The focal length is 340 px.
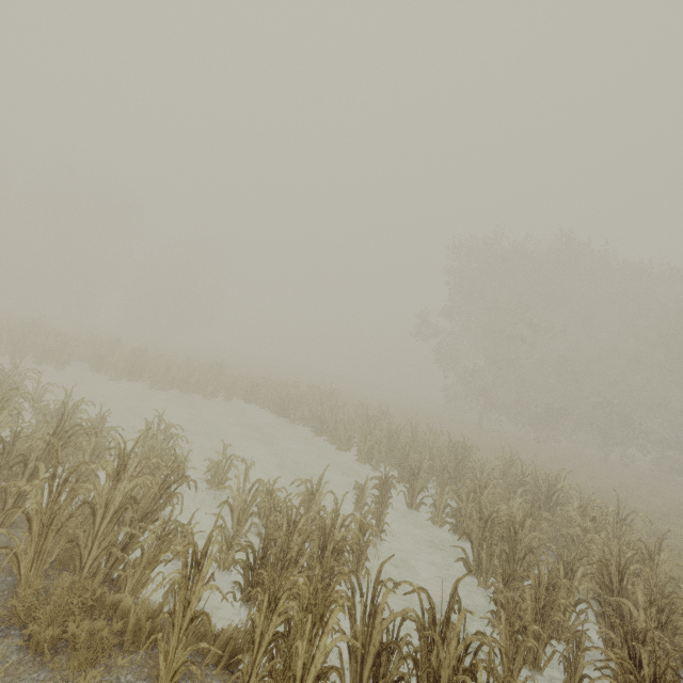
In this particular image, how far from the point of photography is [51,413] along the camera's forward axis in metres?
7.90

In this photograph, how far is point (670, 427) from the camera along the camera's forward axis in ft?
76.2

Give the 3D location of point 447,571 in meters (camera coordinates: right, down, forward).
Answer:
(2.42, 5.24, 7.78)

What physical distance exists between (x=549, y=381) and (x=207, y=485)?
88.4ft

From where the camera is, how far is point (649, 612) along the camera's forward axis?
475 centimetres

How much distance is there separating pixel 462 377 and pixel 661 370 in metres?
12.8

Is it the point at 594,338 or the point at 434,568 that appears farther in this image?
the point at 594,338

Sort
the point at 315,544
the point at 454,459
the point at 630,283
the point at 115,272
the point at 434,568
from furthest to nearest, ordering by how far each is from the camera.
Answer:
the point at 115,272 → the point at 630,283 → the point at 454,459 → the point at 434,568 → the point at 315,544

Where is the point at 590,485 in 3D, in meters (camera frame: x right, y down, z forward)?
(13.07, 7.53, 17.91)

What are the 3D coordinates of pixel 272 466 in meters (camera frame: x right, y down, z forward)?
(-2.49, 4.53, 12.34)

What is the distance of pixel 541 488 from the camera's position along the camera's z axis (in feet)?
34.3

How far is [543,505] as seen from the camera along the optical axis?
973cm

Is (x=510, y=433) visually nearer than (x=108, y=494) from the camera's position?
No

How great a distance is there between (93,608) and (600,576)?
25.3 feet

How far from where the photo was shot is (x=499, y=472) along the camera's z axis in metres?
11.9

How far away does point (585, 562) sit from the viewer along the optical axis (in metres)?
7.47

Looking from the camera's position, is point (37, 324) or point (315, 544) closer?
point (315, 544)

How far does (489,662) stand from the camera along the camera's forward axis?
3.67m

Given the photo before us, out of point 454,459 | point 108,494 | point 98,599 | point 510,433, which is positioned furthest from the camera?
point 510,433

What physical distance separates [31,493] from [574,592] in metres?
8.19
